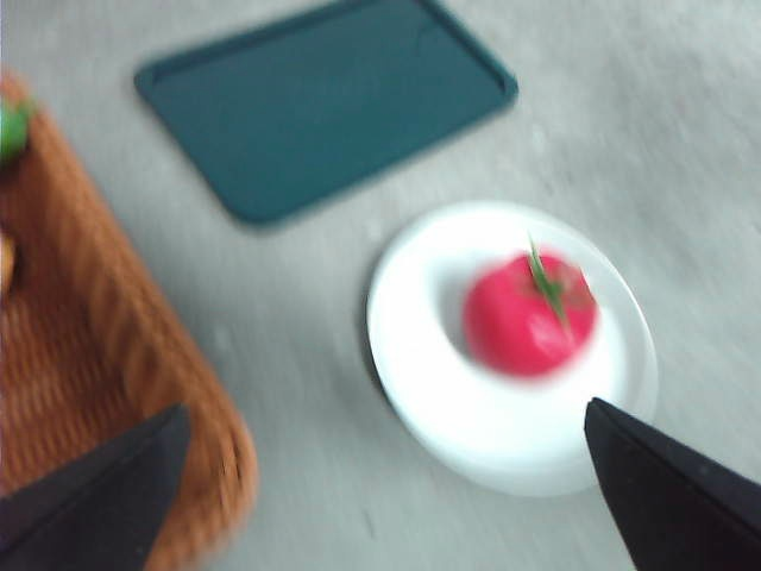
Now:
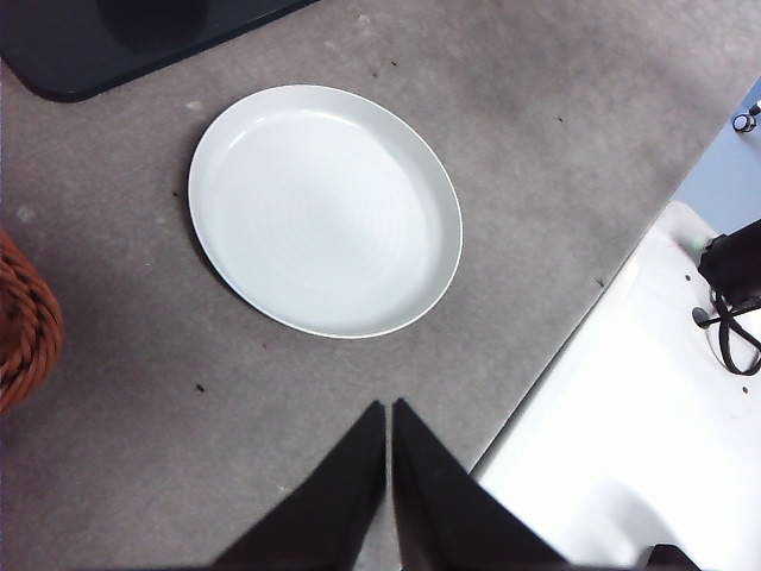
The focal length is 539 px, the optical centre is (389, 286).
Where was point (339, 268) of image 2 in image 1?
[517, 406]
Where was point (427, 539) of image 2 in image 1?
on the gripper
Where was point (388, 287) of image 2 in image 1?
[571, 429]
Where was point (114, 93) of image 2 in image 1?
[304, 223]
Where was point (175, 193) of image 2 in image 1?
[355, 322]
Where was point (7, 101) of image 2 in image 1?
[213, 235]
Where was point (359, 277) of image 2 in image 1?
[539, 417]
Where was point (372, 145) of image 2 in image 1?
hidden
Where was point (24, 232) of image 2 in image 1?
[221, 364]
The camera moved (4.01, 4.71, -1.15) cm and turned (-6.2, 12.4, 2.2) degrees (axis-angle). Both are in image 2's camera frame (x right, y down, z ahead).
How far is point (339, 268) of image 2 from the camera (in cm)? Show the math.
Same point in image 1: (517, 406)
Lens distortion: small
Corrected for the turn = (517, 406) rotated by (6.2, -12.4, -2.2) degrees = (400, 341)
Parallax in y = 341 − 268 = 73 px
Pixels from centre = 341 − 286 = 55 px
Depth = (focal length × move down − pixels from centre × move ahead) / parallax = (539 × 4.71 − 55 × (-1.15)) / 73 = (2538.69 − (-63.25)) / 73 = 2601.94 / 73 = 35.6 cm
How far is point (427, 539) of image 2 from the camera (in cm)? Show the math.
Same point in image 1: it moves with the camera, so can't triangulate
Estimated depth ≈ 7.7 cm
